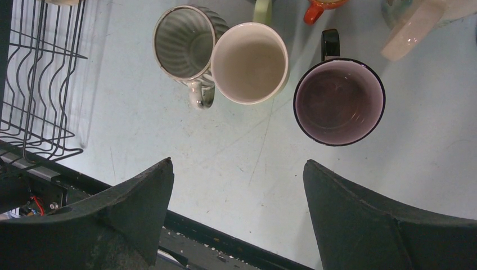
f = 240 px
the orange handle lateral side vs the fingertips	Right.
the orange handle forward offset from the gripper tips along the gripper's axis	198 mm.
